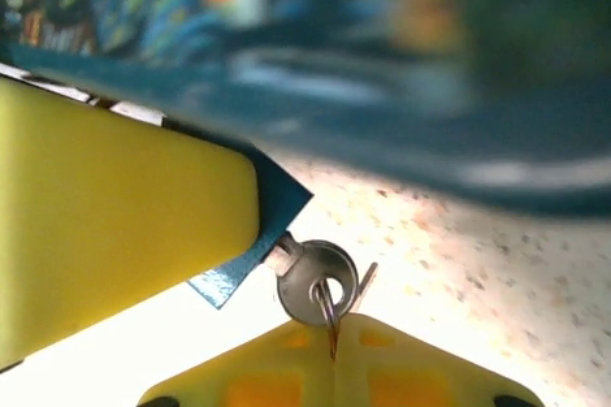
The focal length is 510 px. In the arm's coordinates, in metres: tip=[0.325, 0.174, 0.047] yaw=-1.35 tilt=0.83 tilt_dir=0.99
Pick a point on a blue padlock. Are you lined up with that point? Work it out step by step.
Blue padlock: at (281, 202)
Going straight down, the gripper lands at: (428, 302)
Gap right in the image ≈ 0.000 m
Gap up in the image ≈ 0.025 m
Image right, in the arm's axes = (cos(yaw), sin(yaw)) = (cos(-1.35), sin(-1.35)) = (0.219, -0.976)
Image up, in the arm's axes = (-sin(yaw), cos(yaw)) = (0.976, 0.219)
Move = gap right × image right + gap up × image up = 0.000 × (0.219, -0.976) + 0.025 × (0.976, 0.219) = (0.024, 0.005) m
New position = tip + move = (0.325, 0.174) + (0.024, 0.005) = (0.349, 0.179) m
Length of the move = √(0.024² + 0.005²) = 0.025 m
Lined up (within 0.02 m)? 0.025 ≥ 0.02, so no
